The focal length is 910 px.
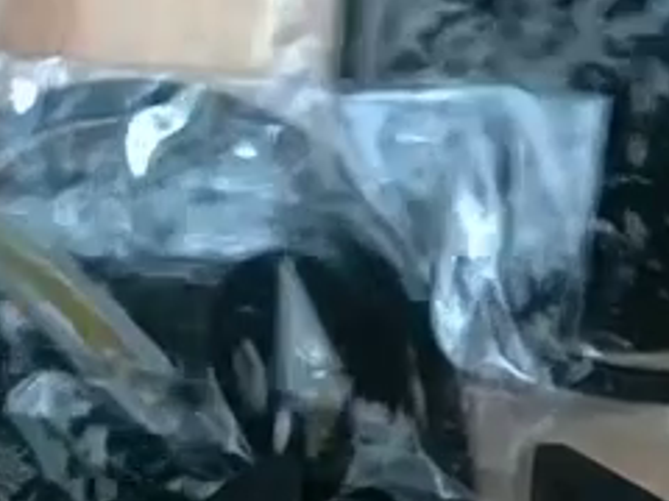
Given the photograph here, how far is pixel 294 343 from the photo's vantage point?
0.348ft

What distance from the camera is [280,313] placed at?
0.349 feet

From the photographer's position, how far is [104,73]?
110 millimetres

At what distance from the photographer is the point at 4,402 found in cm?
11.1

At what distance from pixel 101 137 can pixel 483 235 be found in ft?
0.15

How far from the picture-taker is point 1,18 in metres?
0.11

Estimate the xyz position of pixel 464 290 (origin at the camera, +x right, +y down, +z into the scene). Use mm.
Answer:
(15, 5, 105)

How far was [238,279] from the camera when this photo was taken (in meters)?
0.11

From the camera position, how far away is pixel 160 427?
0.11 metres

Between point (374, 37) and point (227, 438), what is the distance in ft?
0.16

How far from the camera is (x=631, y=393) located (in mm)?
103

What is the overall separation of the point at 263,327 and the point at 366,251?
1.5 centimetres

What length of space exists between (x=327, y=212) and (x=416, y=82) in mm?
18

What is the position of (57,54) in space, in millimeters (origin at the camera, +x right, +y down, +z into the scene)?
(-34, -24, 111)

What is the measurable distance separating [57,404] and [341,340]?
36 millimetres

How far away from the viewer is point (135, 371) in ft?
0.36

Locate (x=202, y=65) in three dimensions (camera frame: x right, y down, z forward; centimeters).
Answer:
(-1.6, -2.2, 10.9)

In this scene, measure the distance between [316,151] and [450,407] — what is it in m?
0.03
